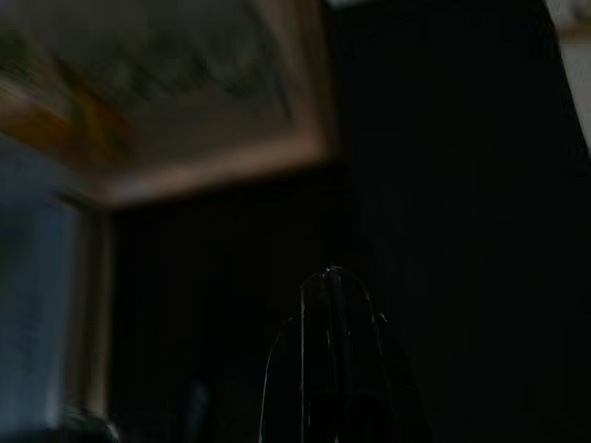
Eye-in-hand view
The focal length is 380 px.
1. From this vantage point, how far off is pixel (389, 397)? Answer in a sentence.
The distance between the lens and pixel (389, 397) is 6.9 cm.
2. Let me know the depth of pixel (310, 401). Answer in a sentence.
The z-distance from the camera to pixel (310, 401) is 6.6 cm.
3. How far does pixel (358, 382) lie from the point of view of this shot? Answer in a sentence.
Along the camera's viewing axis, pixel (358, 382) is 7.1 cm out.
4. How far apart are pixel (329, 330) and pixel (389, 397) in real space, point to point? Answer in a sentence.
The actual distance between pixel (329, 330) and pixel (389, 397) is close to 1.8 cm.
5. How far away from the viewer does pixel (306, 323) sit? Answer in a sentence.
The depth at pixel (306, 323) is 8.1 cm.
